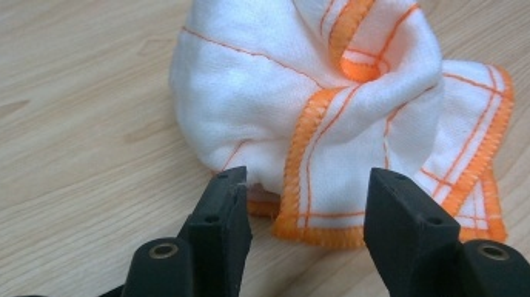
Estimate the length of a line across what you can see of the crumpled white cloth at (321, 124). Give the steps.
True span: about 14.0 cm
Endpoints: (179, 124), (507, 124)
Span in the image = 507 - 179 = 328 px
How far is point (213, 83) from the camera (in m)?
0.12
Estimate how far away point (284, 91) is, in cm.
12.0
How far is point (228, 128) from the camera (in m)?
0.12
